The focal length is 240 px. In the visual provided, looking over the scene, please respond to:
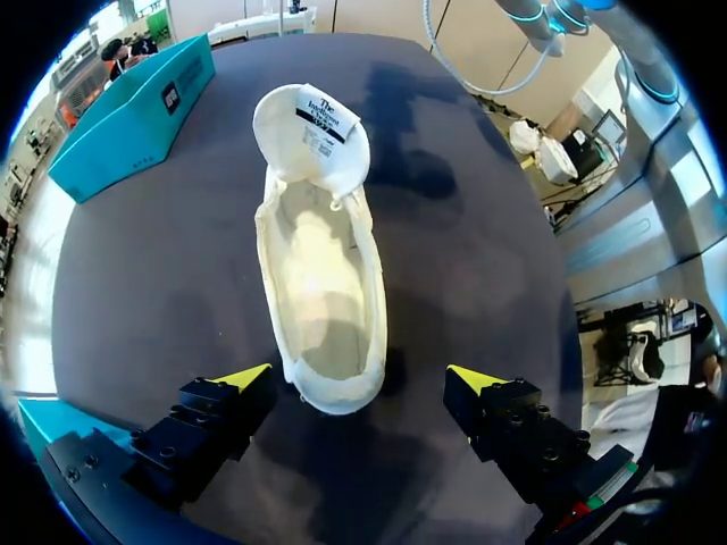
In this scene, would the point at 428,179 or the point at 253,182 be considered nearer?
the point at 253,182

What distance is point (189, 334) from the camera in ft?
0.663

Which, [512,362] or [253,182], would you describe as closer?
[512,362]

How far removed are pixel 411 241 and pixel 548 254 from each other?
243 millimetres

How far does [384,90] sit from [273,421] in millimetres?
555

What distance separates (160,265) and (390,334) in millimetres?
283

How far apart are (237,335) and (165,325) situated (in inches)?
3.87

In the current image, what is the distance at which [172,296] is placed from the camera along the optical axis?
21.0cm

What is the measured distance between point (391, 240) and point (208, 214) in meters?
0.224

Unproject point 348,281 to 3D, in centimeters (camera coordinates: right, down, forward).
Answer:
(-1.3, 0.3, 23.0)

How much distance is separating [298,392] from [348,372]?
52 millimetres

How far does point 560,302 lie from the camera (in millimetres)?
276

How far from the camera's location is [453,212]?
0.288 metres

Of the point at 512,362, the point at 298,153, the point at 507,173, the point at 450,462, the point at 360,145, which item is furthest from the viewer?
the point at 507,173

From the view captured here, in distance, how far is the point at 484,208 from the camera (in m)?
0.300

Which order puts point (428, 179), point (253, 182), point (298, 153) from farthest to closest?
point (428, 179)
point (253, 182)
point (298, 153)

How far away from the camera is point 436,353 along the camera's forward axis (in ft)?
0.762

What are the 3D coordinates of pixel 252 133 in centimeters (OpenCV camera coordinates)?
(-16.6, -22.1, 29.1)

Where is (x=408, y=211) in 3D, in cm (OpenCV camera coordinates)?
(5.6, -8.0, 27.8)

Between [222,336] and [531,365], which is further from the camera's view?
[531,365]

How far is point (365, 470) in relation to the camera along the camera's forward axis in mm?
187

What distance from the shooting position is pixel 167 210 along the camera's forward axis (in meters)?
0.237

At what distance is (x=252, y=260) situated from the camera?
0.773ft
